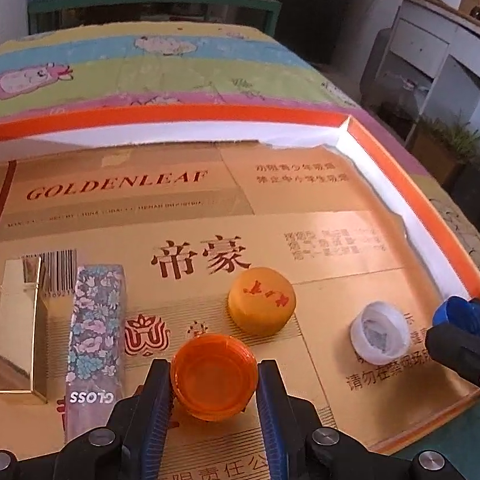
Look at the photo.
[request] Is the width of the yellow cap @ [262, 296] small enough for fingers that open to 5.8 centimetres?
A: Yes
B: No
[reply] A
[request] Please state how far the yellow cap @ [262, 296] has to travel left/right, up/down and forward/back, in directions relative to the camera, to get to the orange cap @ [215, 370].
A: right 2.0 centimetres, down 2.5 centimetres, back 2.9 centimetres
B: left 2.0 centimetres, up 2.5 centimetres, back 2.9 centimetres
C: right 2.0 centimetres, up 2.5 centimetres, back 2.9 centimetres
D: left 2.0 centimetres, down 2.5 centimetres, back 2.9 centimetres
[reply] D
